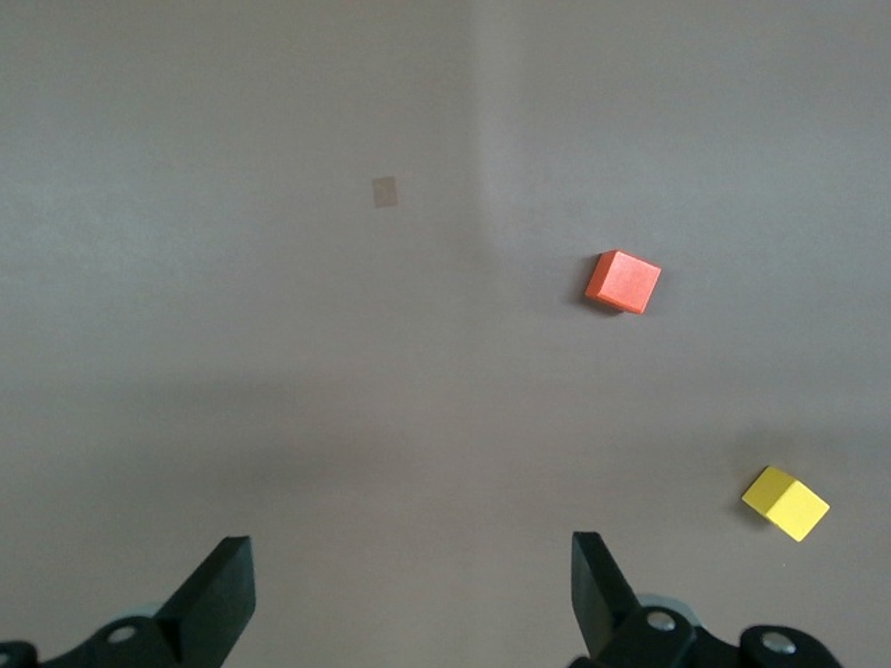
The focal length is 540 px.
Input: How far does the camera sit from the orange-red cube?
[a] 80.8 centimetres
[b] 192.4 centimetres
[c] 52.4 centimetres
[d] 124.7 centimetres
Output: [c]
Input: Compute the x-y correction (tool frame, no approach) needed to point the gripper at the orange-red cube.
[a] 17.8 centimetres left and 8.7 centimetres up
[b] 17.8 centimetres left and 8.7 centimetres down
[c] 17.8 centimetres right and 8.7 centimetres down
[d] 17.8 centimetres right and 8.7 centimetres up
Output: [d]
